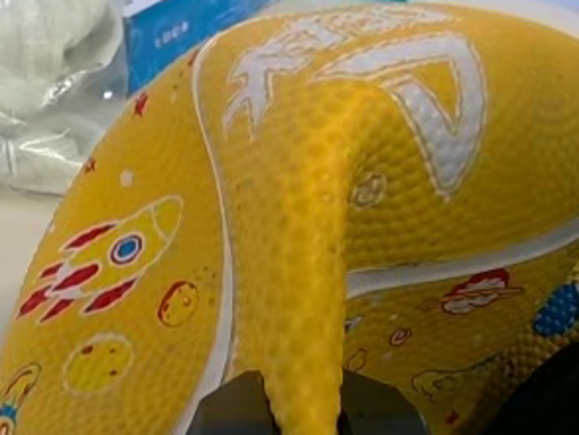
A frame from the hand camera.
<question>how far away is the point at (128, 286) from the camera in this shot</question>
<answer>12.5 cm</answer>
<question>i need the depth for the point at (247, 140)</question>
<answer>9.4 cm</answer>
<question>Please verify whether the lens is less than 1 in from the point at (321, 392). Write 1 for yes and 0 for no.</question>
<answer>0</answer>
